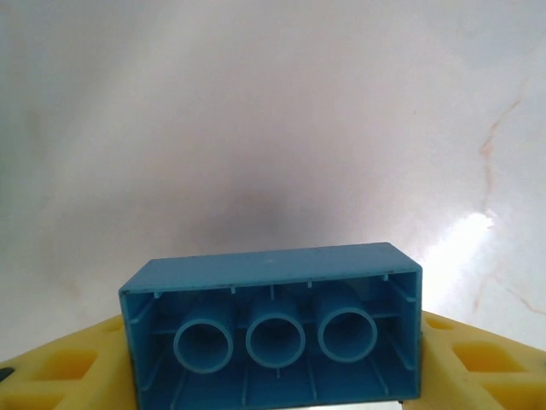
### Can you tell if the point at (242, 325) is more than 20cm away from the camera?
No.

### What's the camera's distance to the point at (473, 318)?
The camera is 12.8cm from the point at (473, 318).

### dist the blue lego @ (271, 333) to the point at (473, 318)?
Somewhere around 9.3cm.

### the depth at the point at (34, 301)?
Approximately 12.4cm.

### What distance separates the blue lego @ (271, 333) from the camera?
Roughly 7.7cm.

